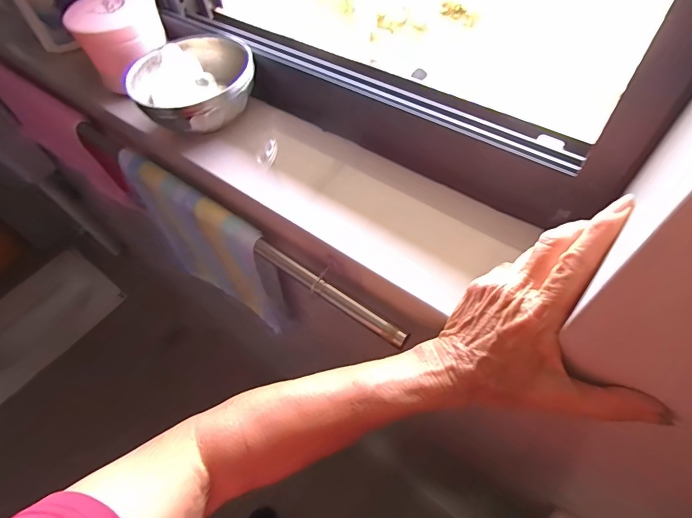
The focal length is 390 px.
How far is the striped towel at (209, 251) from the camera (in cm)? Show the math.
Edges: (121, 150), (278, 331)
True size: about 33.0 cm
Size in pixels = sqrt((278 - 121)^2 + (331 - 150)^2) = 240 px
Depth = focal length * true size / size in pixels = 390 * 33.0 / 240 = 53.6 cm
